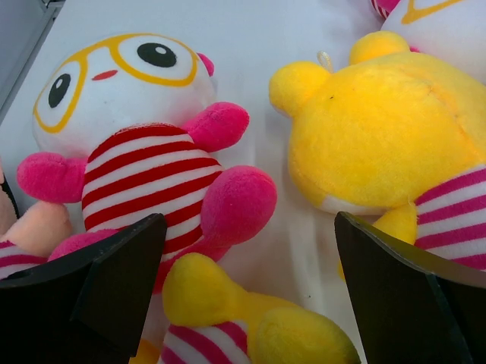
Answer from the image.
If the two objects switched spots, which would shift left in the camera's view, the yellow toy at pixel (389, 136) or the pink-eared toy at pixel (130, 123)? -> the yellow toy
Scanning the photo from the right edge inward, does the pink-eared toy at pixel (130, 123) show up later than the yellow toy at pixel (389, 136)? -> yes
